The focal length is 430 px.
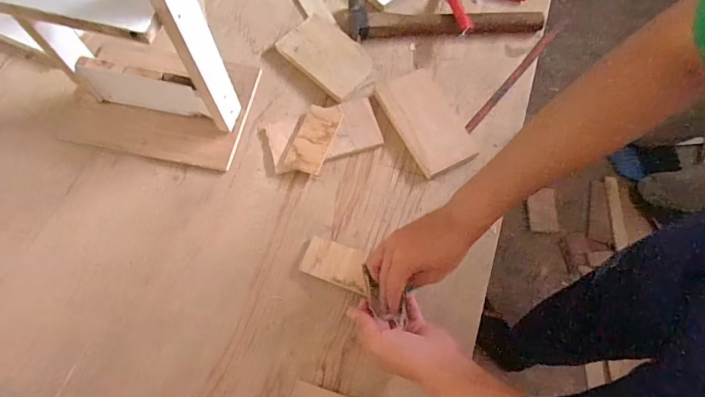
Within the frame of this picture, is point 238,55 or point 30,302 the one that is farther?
point 238,55

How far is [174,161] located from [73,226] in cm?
16.0

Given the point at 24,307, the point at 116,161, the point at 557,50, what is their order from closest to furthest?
the point at 24,307, the point at 116,161, the point at 557,50

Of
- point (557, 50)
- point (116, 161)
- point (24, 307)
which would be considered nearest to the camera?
point (24, 307)

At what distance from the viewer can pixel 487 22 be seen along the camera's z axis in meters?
0.686

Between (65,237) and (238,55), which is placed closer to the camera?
(65,237)

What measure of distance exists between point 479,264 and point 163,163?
450 mm

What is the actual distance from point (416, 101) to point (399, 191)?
0.476 ft

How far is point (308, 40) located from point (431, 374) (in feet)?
1.649

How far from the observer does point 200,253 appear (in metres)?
0.577

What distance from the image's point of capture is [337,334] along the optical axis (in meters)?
0.532

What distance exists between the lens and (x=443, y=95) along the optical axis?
0.649 metres

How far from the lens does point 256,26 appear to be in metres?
0.700

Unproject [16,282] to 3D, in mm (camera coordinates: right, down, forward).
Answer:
(-435, 109, 557)

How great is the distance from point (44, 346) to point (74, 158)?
25.7 cm

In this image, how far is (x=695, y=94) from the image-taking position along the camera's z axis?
36.1 centimetres

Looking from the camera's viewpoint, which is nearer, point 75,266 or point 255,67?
point 75,266

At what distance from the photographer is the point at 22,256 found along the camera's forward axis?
0.572m

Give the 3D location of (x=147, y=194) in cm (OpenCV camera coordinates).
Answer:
(-28.8, -0.6, 60.3)

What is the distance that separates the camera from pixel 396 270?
470mm

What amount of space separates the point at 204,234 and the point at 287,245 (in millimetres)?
116

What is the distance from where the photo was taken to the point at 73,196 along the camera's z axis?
604mm

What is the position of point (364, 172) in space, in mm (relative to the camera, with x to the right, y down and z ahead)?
(17, -37, 611)
